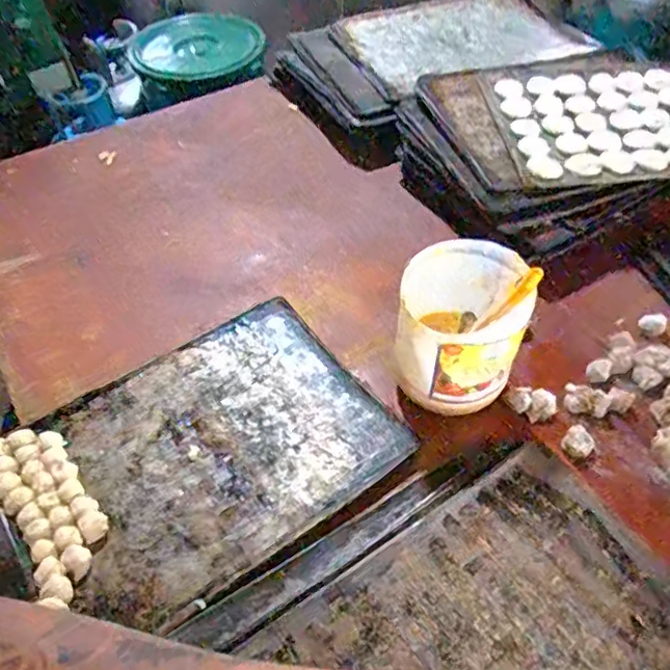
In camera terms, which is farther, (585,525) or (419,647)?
(585,525)

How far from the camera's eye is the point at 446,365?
0.649 m

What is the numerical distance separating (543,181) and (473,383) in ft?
1.273

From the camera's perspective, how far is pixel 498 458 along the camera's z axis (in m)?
0.678

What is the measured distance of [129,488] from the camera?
68.7 cm

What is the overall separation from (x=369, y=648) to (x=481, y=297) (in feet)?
1.399

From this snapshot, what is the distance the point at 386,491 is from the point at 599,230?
0.529m

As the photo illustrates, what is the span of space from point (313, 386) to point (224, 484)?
6.74 inches

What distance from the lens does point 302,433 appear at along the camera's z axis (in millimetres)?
728

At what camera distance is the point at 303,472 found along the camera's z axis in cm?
69.1

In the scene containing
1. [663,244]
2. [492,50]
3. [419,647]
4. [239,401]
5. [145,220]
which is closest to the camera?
[419,647]

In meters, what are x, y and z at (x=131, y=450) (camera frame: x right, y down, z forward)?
(-0.254, 0.146, 0.718)

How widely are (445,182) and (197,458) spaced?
1.974 feet

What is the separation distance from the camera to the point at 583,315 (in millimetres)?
899

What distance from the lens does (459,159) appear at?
3.232 feet

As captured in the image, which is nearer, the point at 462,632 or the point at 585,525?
the point at 462,632

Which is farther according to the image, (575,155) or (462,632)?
(575,155)

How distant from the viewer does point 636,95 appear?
3.450 ft

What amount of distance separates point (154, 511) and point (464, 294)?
0.455 meters

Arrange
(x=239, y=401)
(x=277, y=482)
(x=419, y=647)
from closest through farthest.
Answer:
(x=419, y=647) → (x=277, y=482) → (x=239, y=401)

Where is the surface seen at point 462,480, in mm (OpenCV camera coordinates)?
(143, 165, 652)

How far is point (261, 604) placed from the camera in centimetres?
59.2

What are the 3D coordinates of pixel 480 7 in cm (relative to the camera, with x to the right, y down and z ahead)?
(30.8, -68.9, 131.2)
